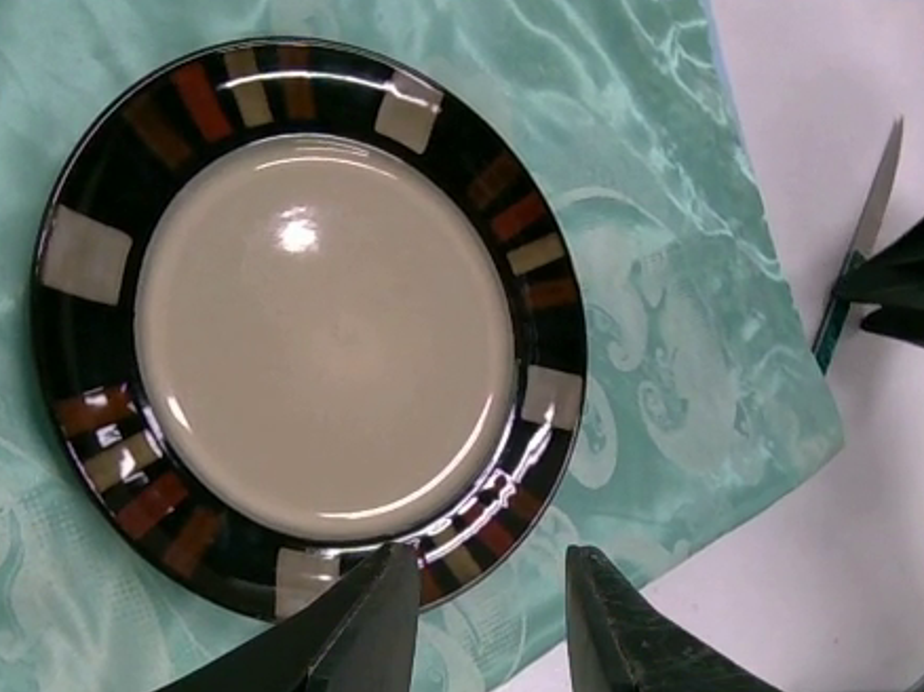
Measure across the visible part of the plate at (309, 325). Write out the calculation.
Actual span: about 21.9 cm
Opposite edges: (35, 348), (580, 304)
Apparent span = sqrt((580 - 35)^2 + (348 - 304)^2) = 547 px
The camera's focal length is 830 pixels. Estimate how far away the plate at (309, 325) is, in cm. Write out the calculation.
Distance = focal length * actual span / apparent span = 830 * 21.9 / 547 = 33.2 cm
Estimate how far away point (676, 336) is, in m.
0.444
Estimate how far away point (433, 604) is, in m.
0.345
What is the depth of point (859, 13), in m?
0.550
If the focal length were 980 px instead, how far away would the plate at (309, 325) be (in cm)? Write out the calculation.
Distance = focal length * actual span / apparent span = 980 * 21.9 / 547 = 39.2 cm
